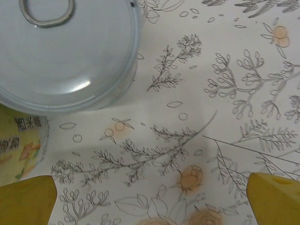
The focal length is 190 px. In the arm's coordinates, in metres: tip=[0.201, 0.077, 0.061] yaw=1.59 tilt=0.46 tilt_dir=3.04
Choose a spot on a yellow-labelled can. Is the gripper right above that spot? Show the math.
Yellow-labelled can: at (12, 151)
Spot straight below the gripper: (146, 160)
Offset right in the image ≈ -0.073 m
Offset up in the image ≈ 0.015 m
Image right, in the arm's axes = (cos(yaw), sin(yaw)) = (cos(1.59), sin(1.59)) = (-0.019, 1.000)
Image up, in the arm's axes = (-sin(yaw), cos(yaw)) = (-1.000, -0.019)
Move = offset right × image right + offset up × image up = -0.073 × (-0.019, 1.000) + 0.015 × (-1.000, -0.019) = (-0.014, -0.073) m
Goal = tip + move = (0.201, 0.077) + (-0.014, -0.073) = (0.187, 0.004) m
Distance to move = √((-0.014)² + (-0.073)²) = 0.074 m
Lined up (within 0.02 m)? 0.074 ≥ 0.02, so no
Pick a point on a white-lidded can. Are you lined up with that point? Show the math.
White-lidded can: at (60, 47)
Spot straight below the gripper: (146, 160)
Offset right in the image ≈ -0.038 m
Offset up in the image ≈ 0.061 m
Image right, in the arm's axes = (cos(yaw), sin(yaw)) = (cos(1.59), sin(1.59)) = (-0.019, 1.000)
Image up, in the arm's axes = (-sin(yaw), cos(yaw)) = (-1.000, -0.019)
Move = offset right × image right + offset up × image up = -0.038 × (-0.019, 1.000) + 0.061 × (-1.000, -0.019) = (-0.060, -0.039) m
Goal = tip + move = (0.201, 0.077) + (-0.060, -0.039) = (0.141, 0.038) m
Distance to move = √((-0.060)² + (-0.039)²) = 0.072 m
Lined up (within 0.02 m)? 0.072 ≥ 0.02, so no
